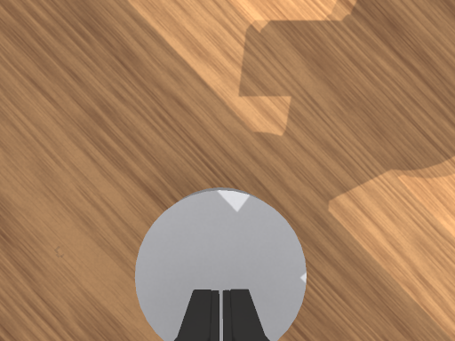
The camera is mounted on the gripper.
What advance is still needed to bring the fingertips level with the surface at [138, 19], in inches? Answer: Estimated 2 in.
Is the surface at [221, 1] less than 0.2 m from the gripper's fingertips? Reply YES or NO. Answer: YES
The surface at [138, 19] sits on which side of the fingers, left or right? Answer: Left, judging by the image.
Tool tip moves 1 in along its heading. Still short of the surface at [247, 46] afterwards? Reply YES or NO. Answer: YES
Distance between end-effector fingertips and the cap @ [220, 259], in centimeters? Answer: roughly 2 cm
